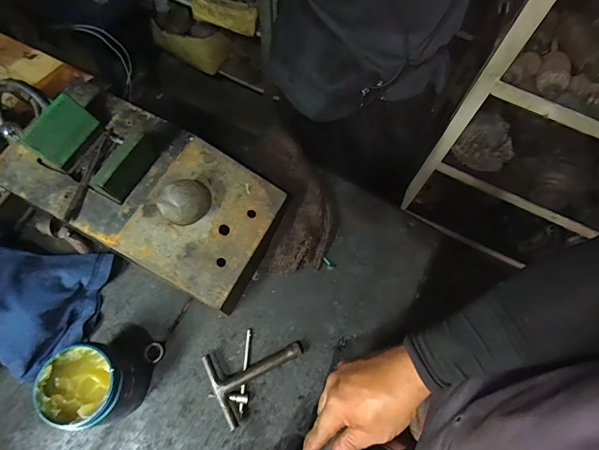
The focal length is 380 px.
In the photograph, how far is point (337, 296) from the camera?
22.17 inches

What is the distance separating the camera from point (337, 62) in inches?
25.34

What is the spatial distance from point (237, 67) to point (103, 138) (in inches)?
45.16

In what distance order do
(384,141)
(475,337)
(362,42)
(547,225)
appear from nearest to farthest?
(475,337) < (362,42) < (384,141) < (547,225)

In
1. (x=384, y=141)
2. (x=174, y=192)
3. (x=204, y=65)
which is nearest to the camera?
(x=174, y=192)

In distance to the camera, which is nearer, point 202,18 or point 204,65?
point 202,18

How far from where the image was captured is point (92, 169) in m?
0.493

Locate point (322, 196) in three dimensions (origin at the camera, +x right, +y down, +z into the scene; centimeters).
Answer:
(3.6, -4.4, 59.0)

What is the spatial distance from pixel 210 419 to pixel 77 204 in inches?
12.73

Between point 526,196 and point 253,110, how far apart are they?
1.193 meters

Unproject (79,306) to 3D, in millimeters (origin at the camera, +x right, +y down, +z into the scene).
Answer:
(-301, 111, 522)

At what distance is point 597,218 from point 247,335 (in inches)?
42.56

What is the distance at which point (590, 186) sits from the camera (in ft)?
3.334

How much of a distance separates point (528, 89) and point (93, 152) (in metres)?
0.826

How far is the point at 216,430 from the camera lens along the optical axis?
1.625 feet

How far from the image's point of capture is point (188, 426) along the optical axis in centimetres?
49.6

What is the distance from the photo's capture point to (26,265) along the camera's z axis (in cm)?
50.8

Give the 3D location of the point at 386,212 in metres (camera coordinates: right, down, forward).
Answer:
(0.138, -0.019, 0.612)

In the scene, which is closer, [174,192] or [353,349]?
[174,192]

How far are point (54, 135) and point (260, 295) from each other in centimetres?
33.4

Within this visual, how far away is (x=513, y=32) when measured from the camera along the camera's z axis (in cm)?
71.6

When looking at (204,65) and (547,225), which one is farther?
(204,65)

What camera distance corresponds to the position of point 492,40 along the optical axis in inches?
40.52
